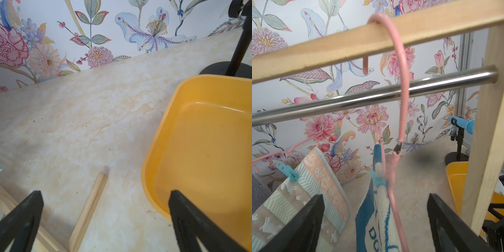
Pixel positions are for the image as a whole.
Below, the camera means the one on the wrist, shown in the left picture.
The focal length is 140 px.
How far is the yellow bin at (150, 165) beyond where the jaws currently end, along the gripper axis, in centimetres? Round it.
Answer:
around 11 centimetres
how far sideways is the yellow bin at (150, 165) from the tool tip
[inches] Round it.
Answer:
right: 3 inches
